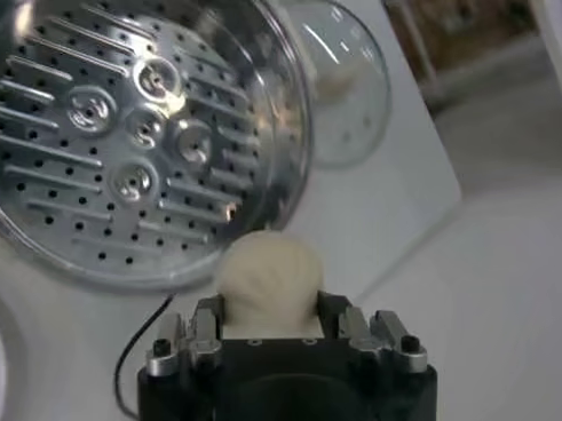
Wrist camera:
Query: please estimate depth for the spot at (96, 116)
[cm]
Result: 33.5 centimetres
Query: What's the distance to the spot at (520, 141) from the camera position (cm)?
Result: 96.1 centimetres
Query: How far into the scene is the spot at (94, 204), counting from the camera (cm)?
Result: 33.3 centimetres
